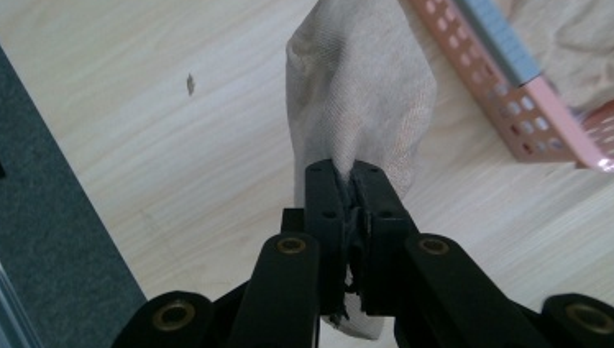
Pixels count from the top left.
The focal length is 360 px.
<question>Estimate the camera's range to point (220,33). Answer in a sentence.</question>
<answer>I'd say 0.276 metres.</answer>
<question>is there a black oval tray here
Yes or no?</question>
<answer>no</answer>
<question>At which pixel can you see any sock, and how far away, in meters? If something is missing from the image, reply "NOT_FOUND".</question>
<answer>(360,82), 0.124 metres</answer>
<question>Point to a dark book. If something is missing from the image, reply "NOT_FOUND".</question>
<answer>NOT_FOUND</answer>
